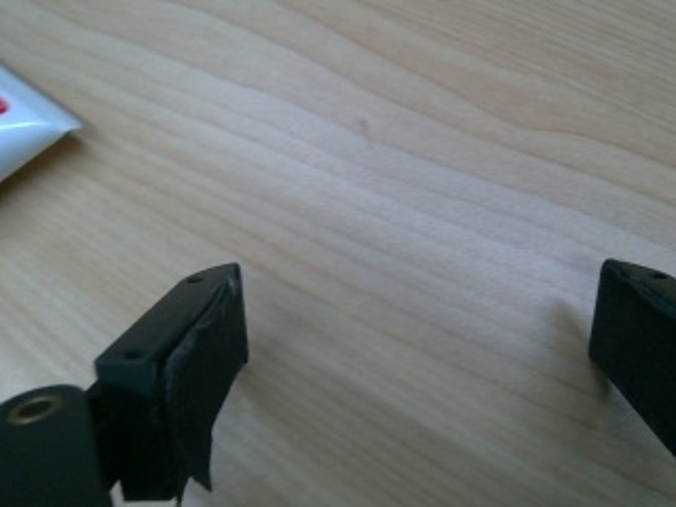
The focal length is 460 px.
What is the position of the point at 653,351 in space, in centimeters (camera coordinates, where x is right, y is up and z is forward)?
(5.0, -1.6, 6.8)

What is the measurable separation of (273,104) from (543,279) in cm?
8.6

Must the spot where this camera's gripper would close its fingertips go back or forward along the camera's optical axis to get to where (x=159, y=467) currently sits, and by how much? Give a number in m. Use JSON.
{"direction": "back", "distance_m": 0.048}

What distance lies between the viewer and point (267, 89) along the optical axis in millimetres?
132

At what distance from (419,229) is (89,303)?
0.082 metres

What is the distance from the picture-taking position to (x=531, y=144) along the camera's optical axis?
118 mm

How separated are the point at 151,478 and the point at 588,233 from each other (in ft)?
0.342

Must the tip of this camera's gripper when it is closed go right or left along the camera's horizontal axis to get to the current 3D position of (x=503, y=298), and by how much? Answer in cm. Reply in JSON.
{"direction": "right", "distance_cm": 2.0}

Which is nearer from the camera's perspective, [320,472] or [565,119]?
[320,472]

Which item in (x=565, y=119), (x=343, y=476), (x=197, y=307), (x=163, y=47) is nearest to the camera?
(x=197, y=307)

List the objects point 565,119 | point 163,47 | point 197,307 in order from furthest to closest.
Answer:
point 163,47
point 565,119
point 197,307

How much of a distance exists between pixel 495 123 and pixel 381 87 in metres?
0.033

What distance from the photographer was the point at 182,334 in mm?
68

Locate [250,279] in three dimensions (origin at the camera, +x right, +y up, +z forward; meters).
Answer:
(-0.021, -0.006, 0.114)

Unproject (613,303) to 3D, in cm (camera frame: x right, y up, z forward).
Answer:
(4.9, -0.9, 7.7)

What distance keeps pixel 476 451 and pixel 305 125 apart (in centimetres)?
9.2

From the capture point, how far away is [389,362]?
10.4 centimetres

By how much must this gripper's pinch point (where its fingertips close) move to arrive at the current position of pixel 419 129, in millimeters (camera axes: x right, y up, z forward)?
(3, 40, 12)

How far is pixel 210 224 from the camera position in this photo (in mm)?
120

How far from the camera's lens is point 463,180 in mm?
117

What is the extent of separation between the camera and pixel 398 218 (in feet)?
0.378

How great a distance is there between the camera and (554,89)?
12.3 cm

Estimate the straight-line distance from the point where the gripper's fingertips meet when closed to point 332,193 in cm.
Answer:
3.1

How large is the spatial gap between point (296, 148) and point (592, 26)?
0.095m

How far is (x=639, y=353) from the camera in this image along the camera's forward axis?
0.071 m

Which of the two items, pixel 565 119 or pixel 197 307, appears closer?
pixel 197 307

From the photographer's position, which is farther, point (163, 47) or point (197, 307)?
point (163, 47)
